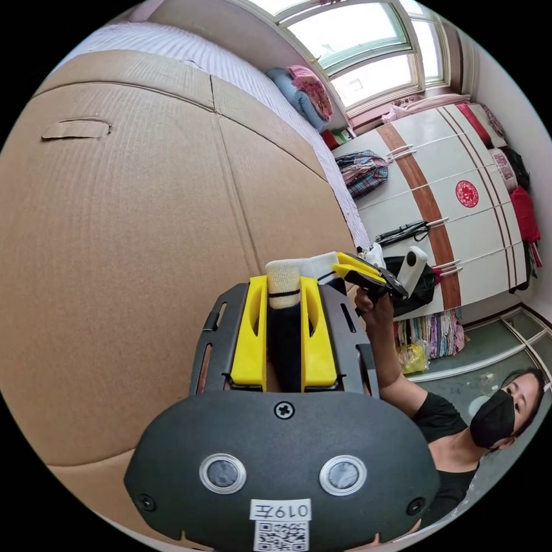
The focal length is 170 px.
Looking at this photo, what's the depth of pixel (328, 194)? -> 930 mm.
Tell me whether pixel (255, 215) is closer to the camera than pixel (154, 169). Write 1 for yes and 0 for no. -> 0
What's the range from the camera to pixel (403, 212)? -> 2059 mm.
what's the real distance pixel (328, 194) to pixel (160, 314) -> 1027 mm.
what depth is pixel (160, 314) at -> 179 mm.
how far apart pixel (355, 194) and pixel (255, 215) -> 2599 mm.
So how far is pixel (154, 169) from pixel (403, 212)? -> 2929 mm.
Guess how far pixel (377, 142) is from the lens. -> 1996 mm.
